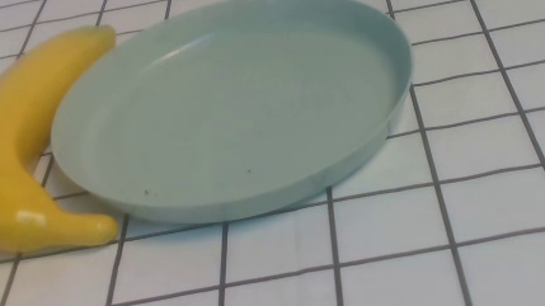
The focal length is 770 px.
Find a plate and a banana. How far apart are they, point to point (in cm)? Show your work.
Plate: pixel (236, 108), depth: about 41.9 cm
Banana: pixel (3, 131), depth: about 38.7 cm
Gap across the image: about 11.2 cm
Depth gap = 41.9 - 38.7 = 3.2 cm
Total distance = sqrt(gap across the image^2 + depth gap^2) = sqrt(11.2^2 + 3.2^2) = 11.6 cm
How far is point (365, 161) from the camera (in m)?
0.368
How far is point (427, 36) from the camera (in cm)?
45.3
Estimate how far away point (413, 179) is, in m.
0.356
